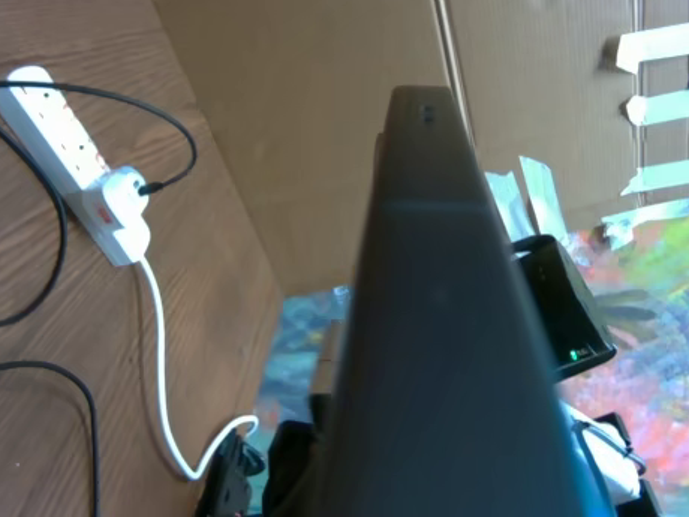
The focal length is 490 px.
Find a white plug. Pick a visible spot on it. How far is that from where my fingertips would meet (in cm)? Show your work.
Where the fingertips would meet: at (375, 420), depth ≈ 9.5 cm
White plug: at (98, 189), depth ≈ 46.1 cm
Forward = object depth - fingertip depth = 46.1 - 9.5 = 36.6 cm
Right of the fingertips ≈ -26.8 cm
Down from the fingertips ≈ -9.0 cm
Straight-line distance = √(forward² + right² + down²) = √(36.6² + (-26.8)² + (-9.0)²) = 46.2 cm
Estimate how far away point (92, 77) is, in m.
0.56
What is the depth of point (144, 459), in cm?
49.3
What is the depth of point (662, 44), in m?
0.81
